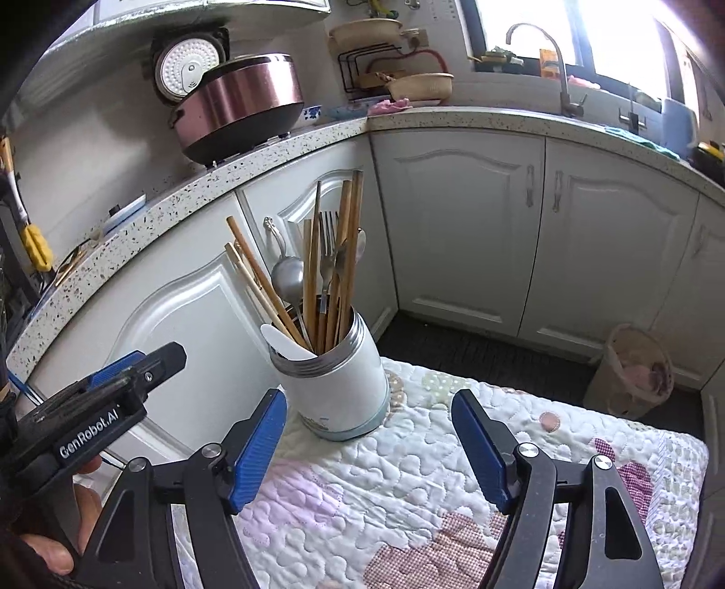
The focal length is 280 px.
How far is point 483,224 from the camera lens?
2.208 feet

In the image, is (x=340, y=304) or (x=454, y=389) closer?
(x=340, y=304)

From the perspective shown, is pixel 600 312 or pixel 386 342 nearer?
pixel 600 312

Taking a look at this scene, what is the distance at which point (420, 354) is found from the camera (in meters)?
0.968

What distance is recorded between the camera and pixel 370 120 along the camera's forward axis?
584mm

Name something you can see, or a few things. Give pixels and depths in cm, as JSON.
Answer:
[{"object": "white utensil holder", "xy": [335, 389], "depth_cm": 22.5}, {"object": "quilt", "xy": [408, 475], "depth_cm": 23.9}]

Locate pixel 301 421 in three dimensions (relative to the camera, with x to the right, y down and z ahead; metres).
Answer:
(-0.074, 0.116, 0.307)

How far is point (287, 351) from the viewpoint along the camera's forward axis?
0.690 feet

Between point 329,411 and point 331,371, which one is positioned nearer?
point 331,371

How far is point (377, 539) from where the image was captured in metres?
0.197

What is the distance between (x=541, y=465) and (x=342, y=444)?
0.244 metres

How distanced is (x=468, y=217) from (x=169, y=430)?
83.3 centimetres

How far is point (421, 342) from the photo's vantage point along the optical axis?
3.298 ft

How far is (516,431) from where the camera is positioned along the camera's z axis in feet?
0.797

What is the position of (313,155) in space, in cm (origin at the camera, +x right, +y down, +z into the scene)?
(-10.7, -34.6, 50.0)

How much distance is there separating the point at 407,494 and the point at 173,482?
0.222 metres

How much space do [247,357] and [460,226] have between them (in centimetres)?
63.1

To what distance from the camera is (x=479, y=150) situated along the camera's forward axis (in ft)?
1.748
